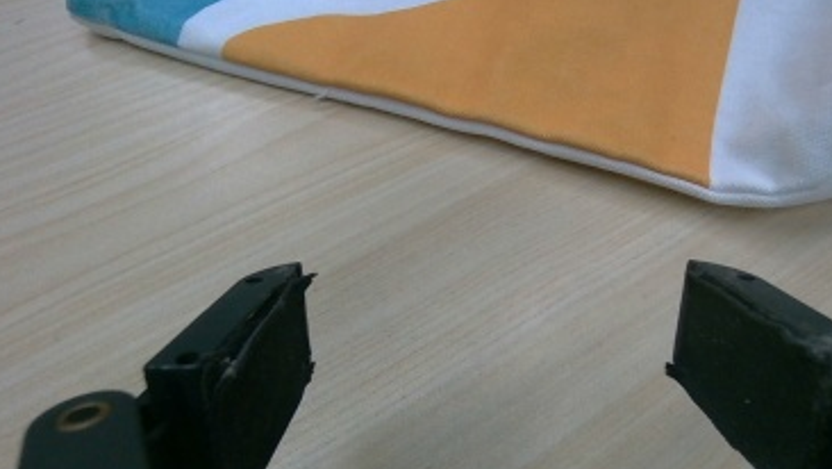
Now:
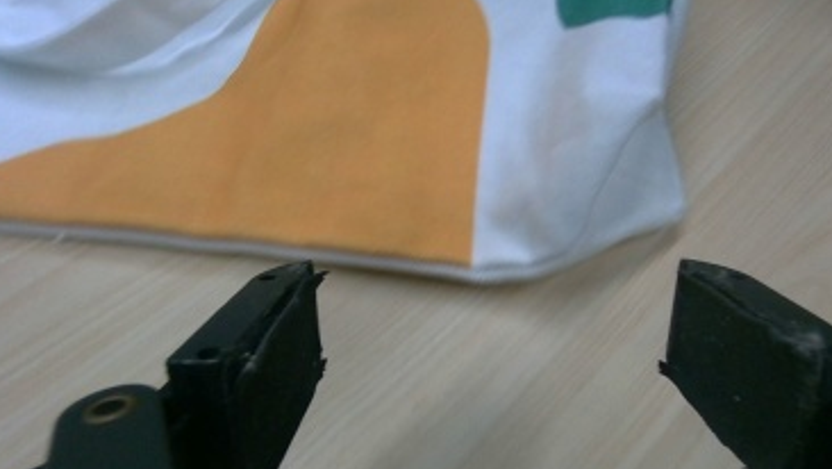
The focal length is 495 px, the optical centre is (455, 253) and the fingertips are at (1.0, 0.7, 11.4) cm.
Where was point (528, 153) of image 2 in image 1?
[780, 92]
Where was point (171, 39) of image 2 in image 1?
out of view
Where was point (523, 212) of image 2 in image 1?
[776, 143]
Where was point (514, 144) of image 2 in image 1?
[763, 83]
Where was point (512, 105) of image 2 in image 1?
[762, 47]
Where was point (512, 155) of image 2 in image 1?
[760, 93]
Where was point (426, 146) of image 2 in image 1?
[667, 72]
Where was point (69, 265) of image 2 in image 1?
[324, 121]
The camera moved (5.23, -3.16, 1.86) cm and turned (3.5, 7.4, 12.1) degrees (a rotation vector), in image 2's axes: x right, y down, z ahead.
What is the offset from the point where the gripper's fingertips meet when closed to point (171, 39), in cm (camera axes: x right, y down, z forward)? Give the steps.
Match in image 1: out of view, so can't triangulate
Estimated depth: about 25.3 cm
Right of the camera = (x - centre x) * depth / focal length = (171 - 455) * 25.3 / 495 = -14.5 cm
Down from the camera = (y - centre y) * depth / focal length = (39 - 253) * 25.3 / 495 = -10.9 cm
From the fingertips = (right, down, depth) - fingertips = (-14.5, -10.9, 25.3) - (1.0, 0.7, 11.4) = (-15.5, -11.6, 13.9) cm
Is that point where the fingertips would close? no
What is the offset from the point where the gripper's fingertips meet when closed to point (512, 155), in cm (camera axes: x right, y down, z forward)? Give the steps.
Match in image 1: (760, 93)
Lens distortion: small
Without the rotation = (760, 93) rotated by (-3.5, -7.4, -12.1) degrees = (640, 86)
Shift in x = 640 - 512 = 128 px
Pixels from centre = 640 - 455 = 185 px
Depth = (focal length * move right - pixels from centre * move ahead) / shift = (495 * 5.23 - 185 * 1.86) / 128 = (2588.85 - 344.1) / 128 = 2244.75 / 128 = 17.5 cm
Right of the camera = (x - centre x) * depth / focal length = (512 - 455) * 17.5 / 495 = 2.0 cm
Down from the camera = (y - centre y) * depth / focal length = (155 - 253) * 17.5 / 495 = -3.5 cm
From the fingertips = (right, down, depth) - fingertips = (2.0, -3.5, 17.5) - (1.0, 0.7, 11.4) = (1.0, -4.2, 6.1) cm
Is that point where the fingertips would close? no
